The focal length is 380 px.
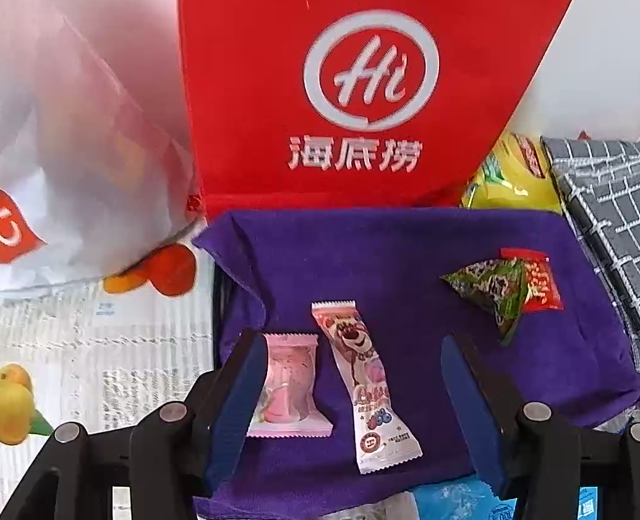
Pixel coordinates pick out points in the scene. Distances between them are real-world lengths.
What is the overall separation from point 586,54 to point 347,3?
350 mm

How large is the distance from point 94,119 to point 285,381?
197 mm

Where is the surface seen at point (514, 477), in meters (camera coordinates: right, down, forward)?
(0.038, 0.045, 0.061)

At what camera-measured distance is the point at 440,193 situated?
0.994 feet

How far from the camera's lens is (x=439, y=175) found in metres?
0.285

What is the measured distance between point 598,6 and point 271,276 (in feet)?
1.443

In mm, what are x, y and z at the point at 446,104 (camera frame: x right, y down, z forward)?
(83, -103, 227)

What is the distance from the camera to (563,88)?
1.169ft

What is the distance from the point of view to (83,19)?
0.687 feet

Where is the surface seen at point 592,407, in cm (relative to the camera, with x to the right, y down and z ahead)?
(21.2, 12.2, 22.9)

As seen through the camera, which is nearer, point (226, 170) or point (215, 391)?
point (215, 391)

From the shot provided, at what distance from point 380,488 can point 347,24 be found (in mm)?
255

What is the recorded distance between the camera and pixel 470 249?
12.71 inches

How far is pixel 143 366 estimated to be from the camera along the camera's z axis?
24.1cm

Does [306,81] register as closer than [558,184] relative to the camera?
Yes

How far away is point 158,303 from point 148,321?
17 mm

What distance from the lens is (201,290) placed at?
283mm

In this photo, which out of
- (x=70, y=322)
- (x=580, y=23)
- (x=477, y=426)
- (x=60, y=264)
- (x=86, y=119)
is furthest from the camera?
(x=580, y=23)

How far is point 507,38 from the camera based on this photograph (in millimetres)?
181

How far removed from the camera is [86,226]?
0.214 metres

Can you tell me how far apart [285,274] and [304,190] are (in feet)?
0.217

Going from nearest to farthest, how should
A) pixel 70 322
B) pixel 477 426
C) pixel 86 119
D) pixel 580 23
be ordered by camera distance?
pixel 477 426 < pixel 86 119 < pixel 70 322 < pixel 580 23

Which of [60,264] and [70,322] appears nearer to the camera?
[60,264]
